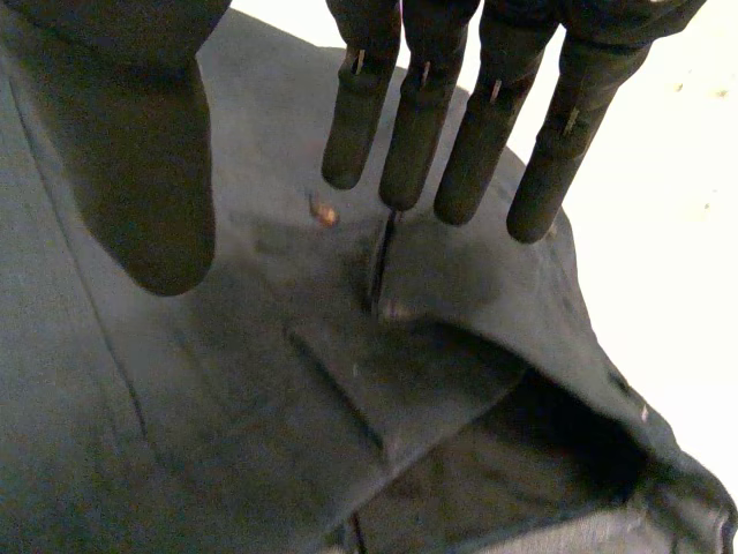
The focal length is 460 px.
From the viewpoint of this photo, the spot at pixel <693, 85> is 20.3in away.
